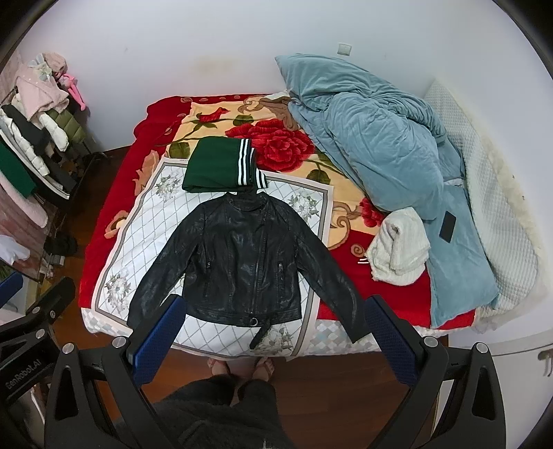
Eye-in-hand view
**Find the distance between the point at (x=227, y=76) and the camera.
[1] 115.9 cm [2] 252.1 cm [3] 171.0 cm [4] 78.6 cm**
1

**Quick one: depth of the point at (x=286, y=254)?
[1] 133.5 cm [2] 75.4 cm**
2

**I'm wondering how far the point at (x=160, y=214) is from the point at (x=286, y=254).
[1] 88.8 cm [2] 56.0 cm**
2

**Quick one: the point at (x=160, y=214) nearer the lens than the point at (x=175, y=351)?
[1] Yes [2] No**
1

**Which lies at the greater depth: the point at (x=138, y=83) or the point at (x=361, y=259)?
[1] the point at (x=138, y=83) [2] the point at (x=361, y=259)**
1

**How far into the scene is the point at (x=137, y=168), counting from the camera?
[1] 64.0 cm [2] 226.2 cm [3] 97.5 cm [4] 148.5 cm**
3

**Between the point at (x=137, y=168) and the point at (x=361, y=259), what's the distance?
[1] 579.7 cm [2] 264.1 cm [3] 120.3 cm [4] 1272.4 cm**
3

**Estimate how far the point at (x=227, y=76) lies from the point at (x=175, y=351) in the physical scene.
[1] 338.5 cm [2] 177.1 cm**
2

